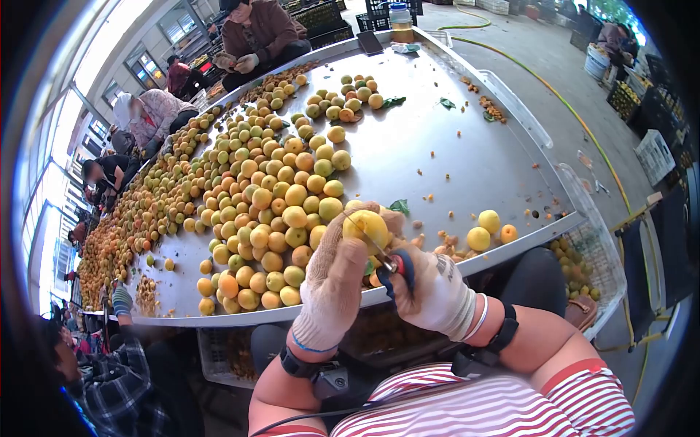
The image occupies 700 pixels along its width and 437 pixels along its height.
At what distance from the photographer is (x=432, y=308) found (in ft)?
0.680

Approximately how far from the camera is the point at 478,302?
0.228 metres

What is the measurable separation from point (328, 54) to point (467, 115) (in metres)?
0.697

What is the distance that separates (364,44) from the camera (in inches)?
28.02

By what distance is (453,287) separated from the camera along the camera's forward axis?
217 millimetres

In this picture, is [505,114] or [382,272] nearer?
[382,272]

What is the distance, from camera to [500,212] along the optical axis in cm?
39.1

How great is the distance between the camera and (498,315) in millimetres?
212

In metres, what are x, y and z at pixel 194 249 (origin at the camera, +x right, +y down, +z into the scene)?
(-0.522, 0.093, 0.548)

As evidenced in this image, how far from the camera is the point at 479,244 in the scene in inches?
13.99

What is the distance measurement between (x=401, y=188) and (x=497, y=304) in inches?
12.26

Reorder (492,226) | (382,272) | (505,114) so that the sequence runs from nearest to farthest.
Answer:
(382,272) < (492,226) < (505,114)

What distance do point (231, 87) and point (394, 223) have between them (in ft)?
3.798

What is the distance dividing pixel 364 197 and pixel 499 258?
0.980 feet

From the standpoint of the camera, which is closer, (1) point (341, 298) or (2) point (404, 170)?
(1) point (341, 298)

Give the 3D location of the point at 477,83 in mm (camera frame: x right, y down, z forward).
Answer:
(345, -409, 511)

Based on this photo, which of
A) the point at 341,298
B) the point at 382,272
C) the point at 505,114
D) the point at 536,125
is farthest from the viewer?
the point at 536,125

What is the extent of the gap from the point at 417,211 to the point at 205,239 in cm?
60.3

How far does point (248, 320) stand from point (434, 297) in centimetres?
34.6

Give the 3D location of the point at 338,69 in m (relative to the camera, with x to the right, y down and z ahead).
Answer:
(-0.093, -0.589, 0.729)

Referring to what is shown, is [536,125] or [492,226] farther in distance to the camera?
[536,125]

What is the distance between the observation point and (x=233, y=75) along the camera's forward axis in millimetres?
843

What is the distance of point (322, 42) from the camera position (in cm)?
124.1
